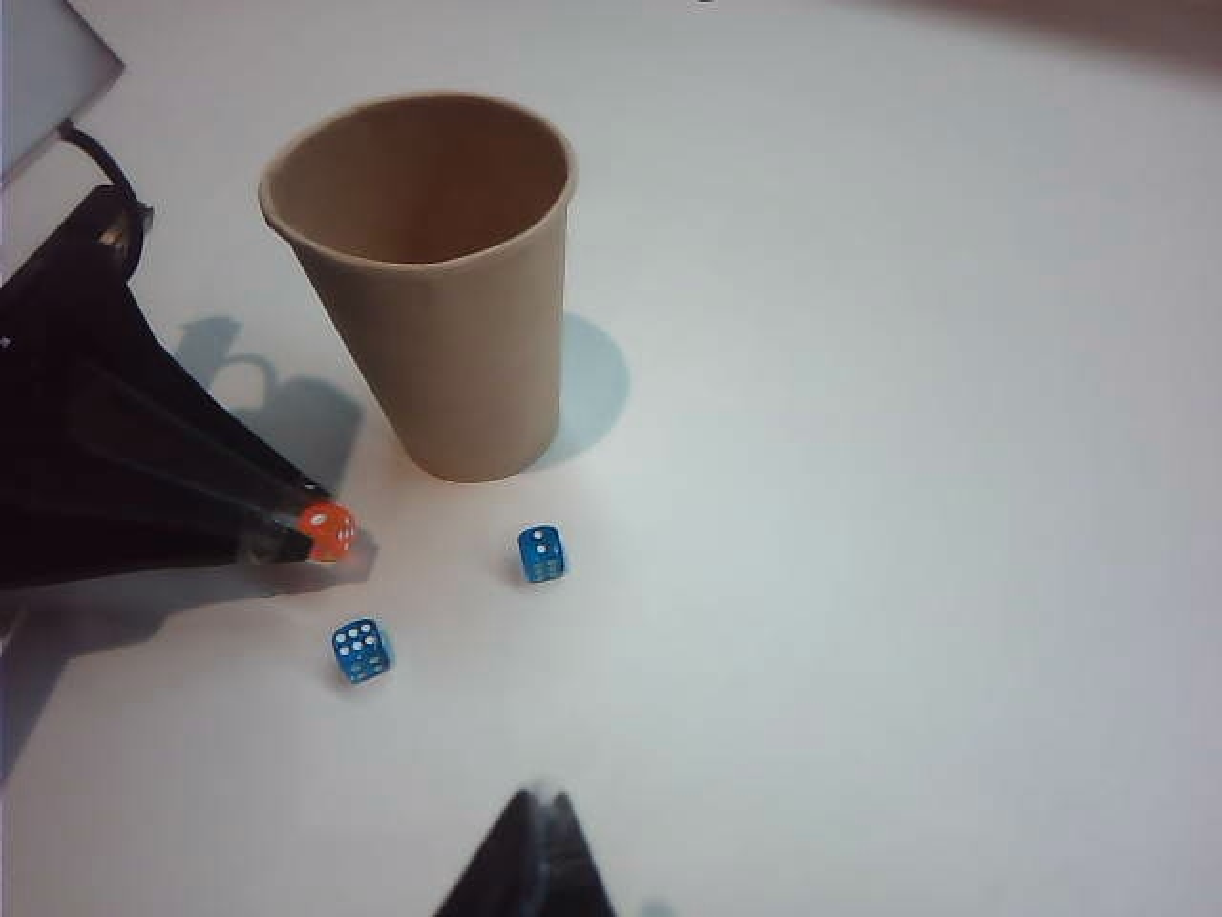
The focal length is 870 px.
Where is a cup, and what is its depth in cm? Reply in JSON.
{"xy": [417, 209], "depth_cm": 25.6}
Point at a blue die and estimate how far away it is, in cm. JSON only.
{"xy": [541, 549], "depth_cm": 24.1}
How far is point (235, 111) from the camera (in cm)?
41.1
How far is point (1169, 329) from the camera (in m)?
0.30
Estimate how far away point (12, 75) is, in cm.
14.7
